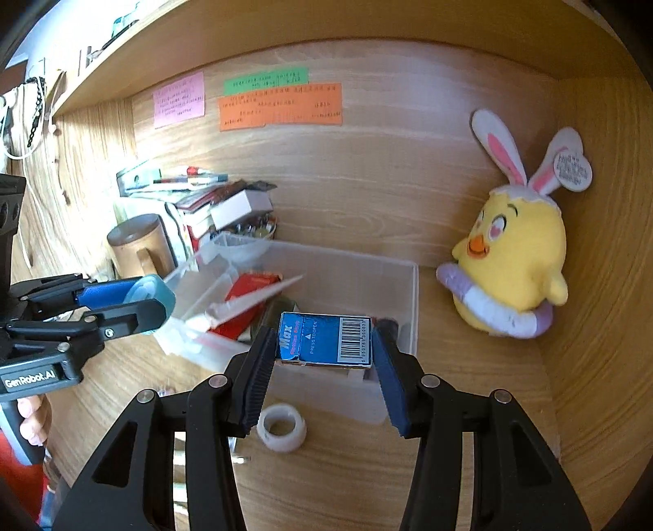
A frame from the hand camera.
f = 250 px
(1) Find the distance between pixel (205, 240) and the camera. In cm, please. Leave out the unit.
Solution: 37.7
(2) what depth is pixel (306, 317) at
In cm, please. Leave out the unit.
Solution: 12.6
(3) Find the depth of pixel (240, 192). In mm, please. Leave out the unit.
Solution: 345
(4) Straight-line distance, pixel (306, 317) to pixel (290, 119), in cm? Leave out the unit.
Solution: 31.7
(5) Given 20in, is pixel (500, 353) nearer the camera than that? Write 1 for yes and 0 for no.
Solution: 1
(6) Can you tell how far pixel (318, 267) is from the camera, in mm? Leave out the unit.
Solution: 304
